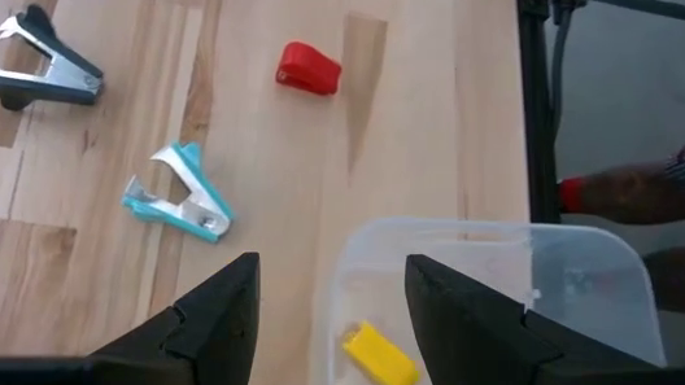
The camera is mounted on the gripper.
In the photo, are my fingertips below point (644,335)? No.
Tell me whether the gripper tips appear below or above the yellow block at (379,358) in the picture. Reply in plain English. In the picture, the gripper tips are above the yellow block at (379,358).
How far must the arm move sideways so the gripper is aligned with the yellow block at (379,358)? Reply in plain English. Compared with the fingertips, the yellow block at (379,358) sits off to the side by 3.3 cm right.
